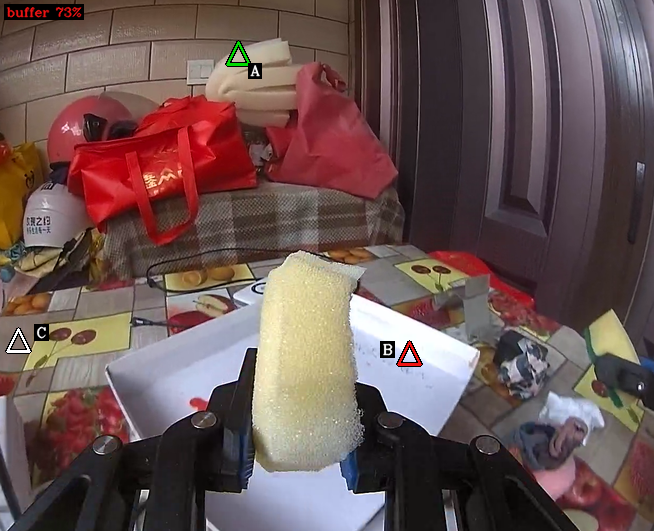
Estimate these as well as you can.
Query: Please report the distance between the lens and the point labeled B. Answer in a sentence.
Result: The camera is 37.5 cm from the point labeled B.
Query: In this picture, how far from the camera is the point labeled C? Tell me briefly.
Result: Somewhere near 29.8 cm.
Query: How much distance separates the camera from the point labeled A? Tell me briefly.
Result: Somewhere near 63.5 cm.
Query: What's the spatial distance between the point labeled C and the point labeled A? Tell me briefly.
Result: Around 73.6 cm.
